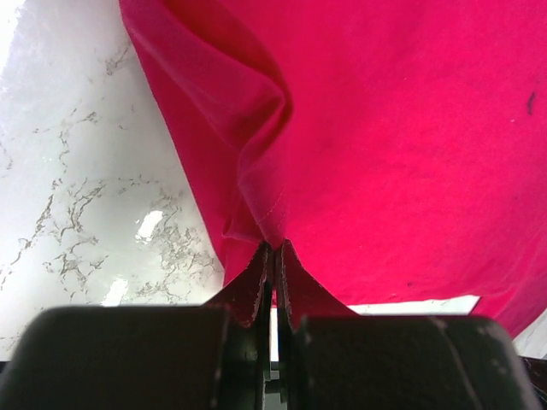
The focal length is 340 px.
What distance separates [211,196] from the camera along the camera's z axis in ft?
0.499

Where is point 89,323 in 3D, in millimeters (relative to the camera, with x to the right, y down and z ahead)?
(-19, 12, 33)

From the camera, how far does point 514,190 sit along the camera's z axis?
266mm

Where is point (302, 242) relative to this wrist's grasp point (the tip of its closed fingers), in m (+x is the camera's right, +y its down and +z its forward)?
(0.015, 0.002, 0.044)

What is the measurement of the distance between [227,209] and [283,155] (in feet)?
0.121

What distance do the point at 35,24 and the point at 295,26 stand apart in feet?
0.286

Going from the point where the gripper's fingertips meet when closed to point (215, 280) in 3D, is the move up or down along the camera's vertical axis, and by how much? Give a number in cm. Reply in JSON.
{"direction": "down", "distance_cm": 2.1}

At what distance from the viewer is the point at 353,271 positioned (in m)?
0.227

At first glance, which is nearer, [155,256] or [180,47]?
[180,47]

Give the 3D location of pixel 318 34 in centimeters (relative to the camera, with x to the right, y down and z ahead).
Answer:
(1.6, -7.1, 13.7)

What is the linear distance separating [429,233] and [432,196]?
0.034 m

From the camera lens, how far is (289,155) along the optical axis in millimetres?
160

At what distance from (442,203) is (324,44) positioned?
14.9cm

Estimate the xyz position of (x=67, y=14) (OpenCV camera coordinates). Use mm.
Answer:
(-65, -59, 101)

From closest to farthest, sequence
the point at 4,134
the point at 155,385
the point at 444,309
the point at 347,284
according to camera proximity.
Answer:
the point at 155,385
the point at 4,134
the point at 347,284
the point at 444,309

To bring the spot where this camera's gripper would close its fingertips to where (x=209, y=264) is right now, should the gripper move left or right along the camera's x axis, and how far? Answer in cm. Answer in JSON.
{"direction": "left", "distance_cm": 3.4}

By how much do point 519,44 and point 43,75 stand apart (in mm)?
233

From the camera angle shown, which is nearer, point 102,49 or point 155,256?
point 102,49

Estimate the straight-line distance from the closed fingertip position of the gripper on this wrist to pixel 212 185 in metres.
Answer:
0.039

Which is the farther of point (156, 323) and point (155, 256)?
point (155, 256)

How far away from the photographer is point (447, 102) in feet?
0.612

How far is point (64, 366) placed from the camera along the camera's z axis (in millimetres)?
31

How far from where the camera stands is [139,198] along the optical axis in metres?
0.140

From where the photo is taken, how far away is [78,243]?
0.137 meters

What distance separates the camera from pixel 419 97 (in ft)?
0.578

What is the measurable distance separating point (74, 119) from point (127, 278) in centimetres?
7.6

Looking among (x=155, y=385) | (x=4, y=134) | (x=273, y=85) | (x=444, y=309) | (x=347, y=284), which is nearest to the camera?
(x=155, y=385)
